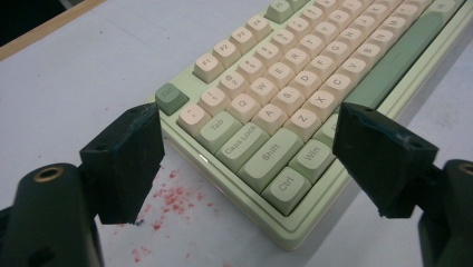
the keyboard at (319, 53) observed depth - 18.3 centimeters.
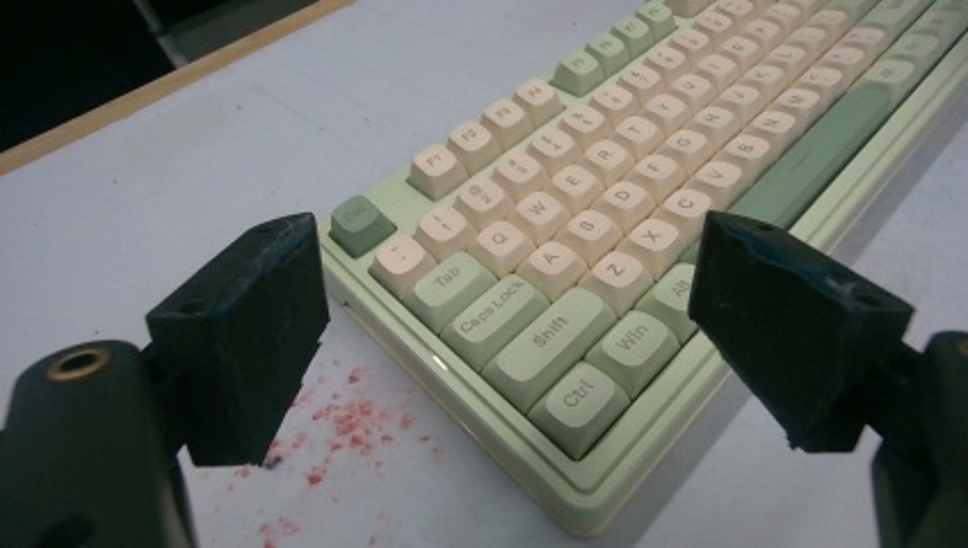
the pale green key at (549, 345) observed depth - 14.1 centimeters.
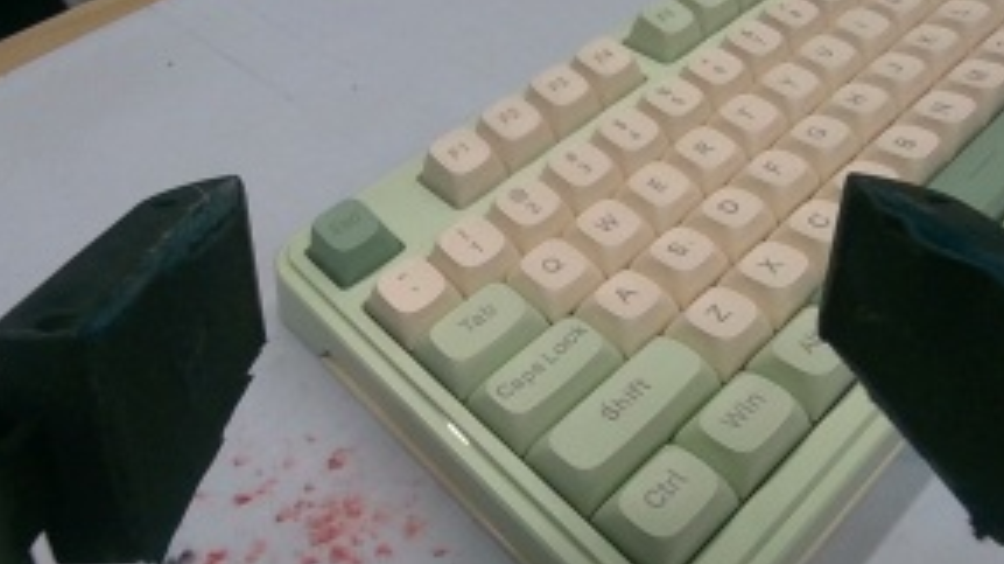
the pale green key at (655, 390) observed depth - 15.6 centimeters.
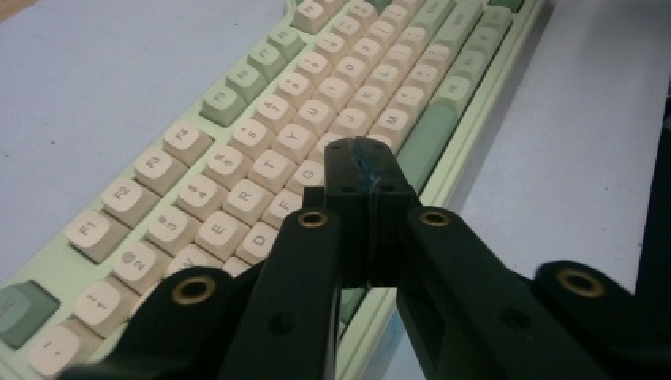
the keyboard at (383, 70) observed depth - 19.0 centimeters.
